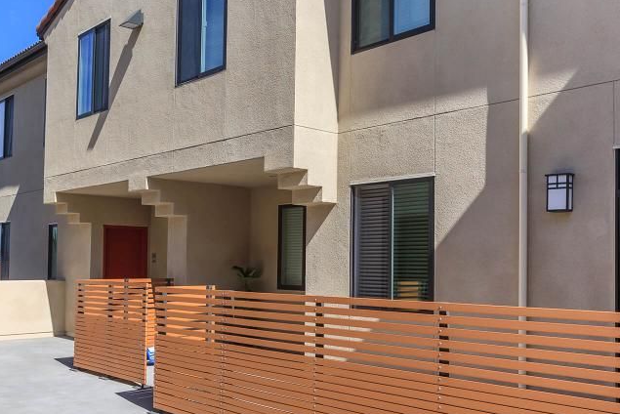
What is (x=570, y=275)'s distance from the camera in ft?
20.3

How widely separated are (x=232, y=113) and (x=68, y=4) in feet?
20.8

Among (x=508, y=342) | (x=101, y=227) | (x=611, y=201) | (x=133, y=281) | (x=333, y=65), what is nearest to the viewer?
(x=508, y=342)

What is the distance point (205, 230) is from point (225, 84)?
10.7 ft

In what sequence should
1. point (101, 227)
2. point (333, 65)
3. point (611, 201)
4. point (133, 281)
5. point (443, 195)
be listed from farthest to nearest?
1. point (101, 227)
2. point (133, 281)
3. point (333, 65)
4. point (443, 195)
5. point (611, 201)

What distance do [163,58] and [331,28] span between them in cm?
327

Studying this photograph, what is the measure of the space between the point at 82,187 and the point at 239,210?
120 inches

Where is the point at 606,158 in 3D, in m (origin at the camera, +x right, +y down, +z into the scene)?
(2.63, -0.43, 6.06)

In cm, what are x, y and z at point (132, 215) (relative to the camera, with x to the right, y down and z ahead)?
(-390, 18, 1482)

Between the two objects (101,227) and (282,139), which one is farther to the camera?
(101,227)

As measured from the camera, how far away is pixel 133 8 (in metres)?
11.4

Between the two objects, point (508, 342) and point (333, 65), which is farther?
point (333, 65)

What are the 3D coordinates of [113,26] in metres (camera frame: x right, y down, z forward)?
(-3.46, -3.17, 11.93)

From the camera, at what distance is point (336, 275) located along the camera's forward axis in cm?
832

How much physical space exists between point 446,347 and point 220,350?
2.95m

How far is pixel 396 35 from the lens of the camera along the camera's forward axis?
7932 mm

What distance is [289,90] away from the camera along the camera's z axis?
8213mm

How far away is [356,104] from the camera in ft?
27.4

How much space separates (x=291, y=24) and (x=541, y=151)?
345 cm

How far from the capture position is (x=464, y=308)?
17.1 feet

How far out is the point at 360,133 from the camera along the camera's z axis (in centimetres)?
825

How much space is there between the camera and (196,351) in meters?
7.79
